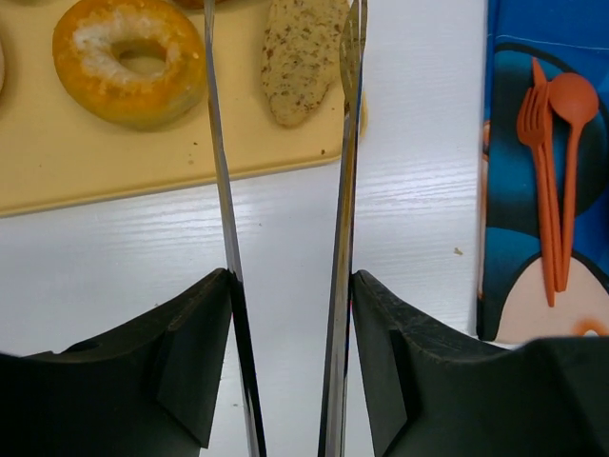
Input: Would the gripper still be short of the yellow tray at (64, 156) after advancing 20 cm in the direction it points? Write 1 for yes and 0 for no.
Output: 0
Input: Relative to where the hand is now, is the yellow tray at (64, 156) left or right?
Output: Left.
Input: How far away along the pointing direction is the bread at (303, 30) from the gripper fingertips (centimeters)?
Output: 18.6 cm.
